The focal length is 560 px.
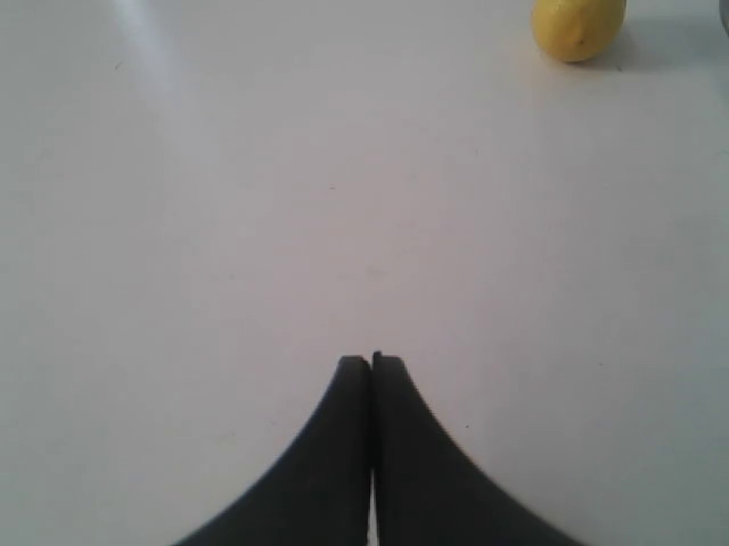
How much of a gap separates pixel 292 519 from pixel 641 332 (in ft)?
0.702

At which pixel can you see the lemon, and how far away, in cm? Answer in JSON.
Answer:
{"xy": [580, 25], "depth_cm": 33.9}

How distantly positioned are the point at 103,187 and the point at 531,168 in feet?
0.824

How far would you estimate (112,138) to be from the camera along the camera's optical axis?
0.374 m

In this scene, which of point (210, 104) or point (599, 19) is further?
point (210, 104)

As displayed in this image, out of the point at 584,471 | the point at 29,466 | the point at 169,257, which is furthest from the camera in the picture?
the point at 169,257

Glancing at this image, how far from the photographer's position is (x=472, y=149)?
32.8cm

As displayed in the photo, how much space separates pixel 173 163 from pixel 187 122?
0.139ft

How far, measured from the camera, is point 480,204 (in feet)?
0.976

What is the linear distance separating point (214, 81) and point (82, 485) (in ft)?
0.938

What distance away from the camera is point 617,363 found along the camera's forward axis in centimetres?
22.9

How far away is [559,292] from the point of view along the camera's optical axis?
25.5 centimetres

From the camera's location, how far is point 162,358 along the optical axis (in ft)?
0.830

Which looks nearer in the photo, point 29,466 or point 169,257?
point 29,466

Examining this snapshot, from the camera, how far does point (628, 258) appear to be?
0.866ft

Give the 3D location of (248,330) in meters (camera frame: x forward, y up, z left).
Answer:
(0.258, -0.038, 0.052)

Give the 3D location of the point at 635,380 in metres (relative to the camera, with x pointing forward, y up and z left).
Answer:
(0.224, -0.053, -0.108)

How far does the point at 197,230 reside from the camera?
30.6cm
